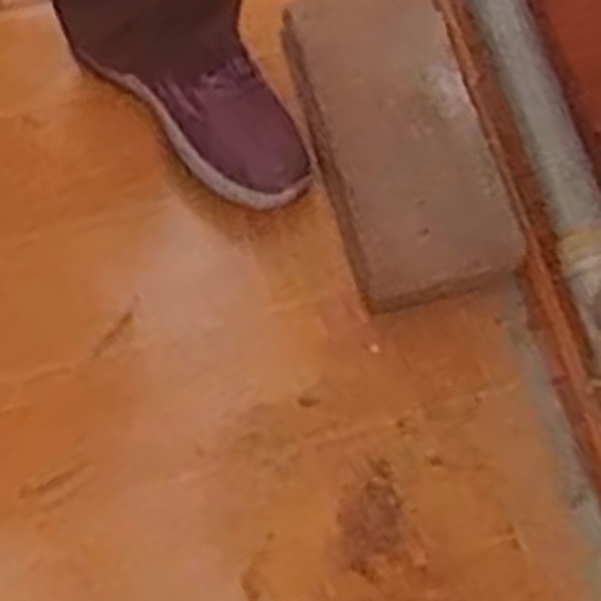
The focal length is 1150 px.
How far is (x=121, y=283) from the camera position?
0.842 metres

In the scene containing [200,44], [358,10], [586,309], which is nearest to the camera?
[586,309]

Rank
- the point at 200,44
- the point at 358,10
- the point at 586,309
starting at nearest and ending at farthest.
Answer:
1. the point at 586,309
2. the point at 200,44
3. the point at 358,10

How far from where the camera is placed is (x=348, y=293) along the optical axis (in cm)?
85.3

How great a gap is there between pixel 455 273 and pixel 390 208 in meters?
0.064

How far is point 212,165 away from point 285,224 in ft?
0.262

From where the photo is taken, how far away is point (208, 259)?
855 mm

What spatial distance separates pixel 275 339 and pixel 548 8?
11.65 inches

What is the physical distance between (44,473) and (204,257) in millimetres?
195

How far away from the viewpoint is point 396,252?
81.9cm

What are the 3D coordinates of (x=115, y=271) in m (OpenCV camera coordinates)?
(-0.136, -0.021, 0.844)

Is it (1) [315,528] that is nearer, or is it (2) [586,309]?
(2) [586,309]

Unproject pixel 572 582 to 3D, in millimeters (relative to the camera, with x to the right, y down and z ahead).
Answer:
(185, 192, 827)

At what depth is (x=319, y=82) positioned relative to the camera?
2.778 feet

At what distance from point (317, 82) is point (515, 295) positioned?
21.1 cm

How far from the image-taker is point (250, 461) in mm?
819

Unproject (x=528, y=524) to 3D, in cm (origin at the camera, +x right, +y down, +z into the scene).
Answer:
(15.7, 15.5, 83.1)

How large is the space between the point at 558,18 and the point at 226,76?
0.227m

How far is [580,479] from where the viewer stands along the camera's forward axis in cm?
85.4

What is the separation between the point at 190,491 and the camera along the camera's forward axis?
807mm

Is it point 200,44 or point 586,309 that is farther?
point 200,44

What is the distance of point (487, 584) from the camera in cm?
81.8

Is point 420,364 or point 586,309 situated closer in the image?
point 586,309
